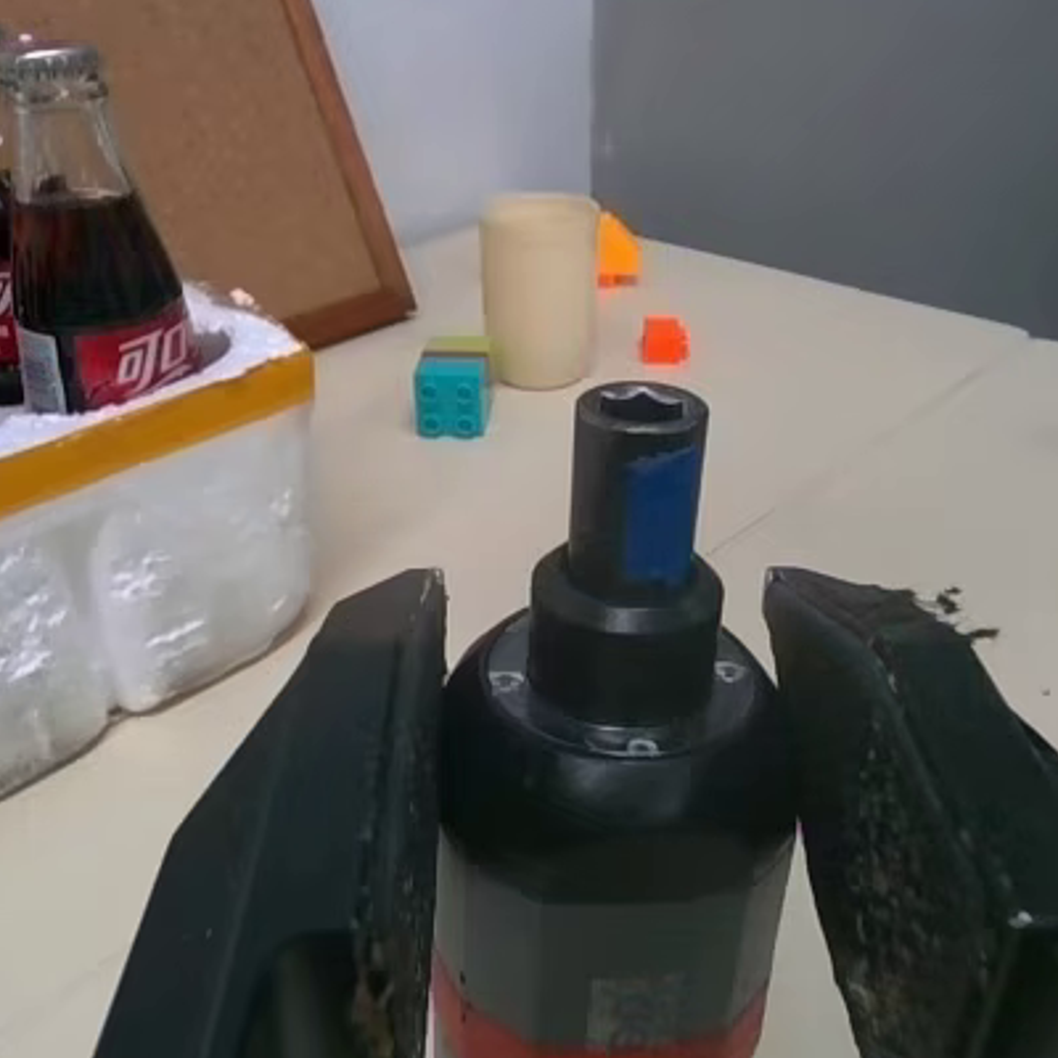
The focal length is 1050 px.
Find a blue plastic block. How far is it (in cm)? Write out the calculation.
Position in the image: (453, 384)
Endpoints: (453, 355), (453, 435)
Size in the image = 435 − 355 = 80 px
Real size ≈ 3.7 cm
Distance from the camera = focal length × real size / size in the image = 1050 × 3.7 / 80 = 48.6 cm
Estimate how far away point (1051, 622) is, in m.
0.356
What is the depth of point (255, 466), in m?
0.308
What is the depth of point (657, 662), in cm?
8.4
